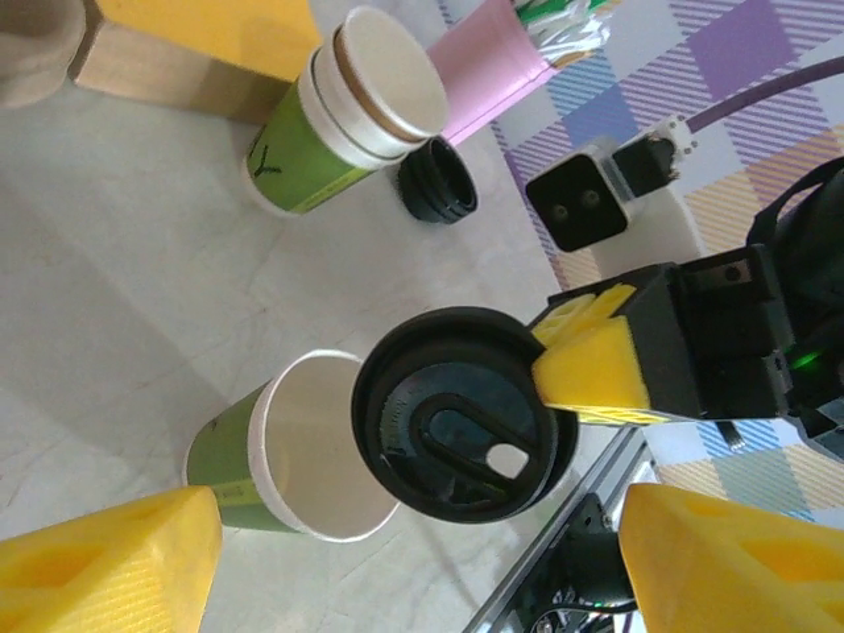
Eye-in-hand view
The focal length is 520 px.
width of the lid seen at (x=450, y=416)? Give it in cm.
Somewhere near 6.9 cm.
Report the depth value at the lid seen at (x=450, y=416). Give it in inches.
Maybe 7.6 in.
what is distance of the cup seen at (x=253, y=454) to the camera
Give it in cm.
21.2 cm from the camera.
